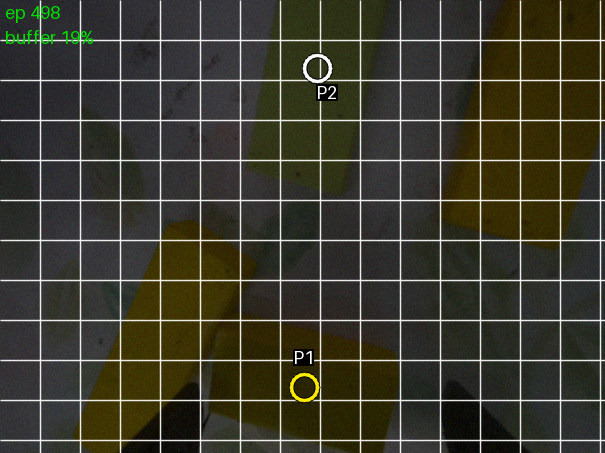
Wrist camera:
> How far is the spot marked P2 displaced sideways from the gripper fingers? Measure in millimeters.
Left 2 millimeters.
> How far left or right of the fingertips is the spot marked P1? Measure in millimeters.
Left 6 millimeters.
